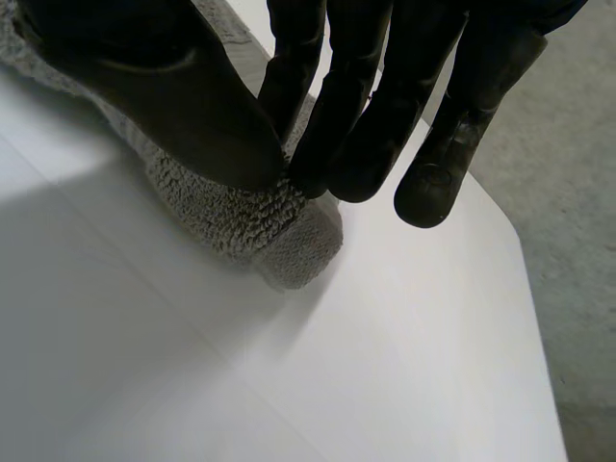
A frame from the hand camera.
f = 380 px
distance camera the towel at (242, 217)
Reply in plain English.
The scene depth at the towel at (242, 217) is 14.0 cm.
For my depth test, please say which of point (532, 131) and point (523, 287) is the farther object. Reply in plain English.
From the camera's viewpoint, the farther of point (532, 131) and point (523, 287) is point (532, 131).
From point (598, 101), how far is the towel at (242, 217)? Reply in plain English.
A string stretched from point (598, 101) to the towel at (242, 217) would measure 57.5 cm.
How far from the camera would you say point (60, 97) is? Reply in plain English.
The distance from the camera to point (60, 97) is 14.7 cm.
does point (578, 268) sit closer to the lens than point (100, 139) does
No.
